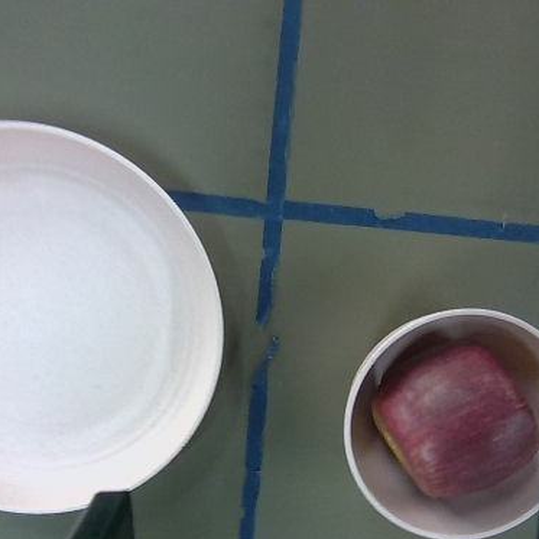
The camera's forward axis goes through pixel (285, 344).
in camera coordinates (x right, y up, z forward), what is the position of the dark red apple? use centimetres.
(7.9, -3.5, 31.7)

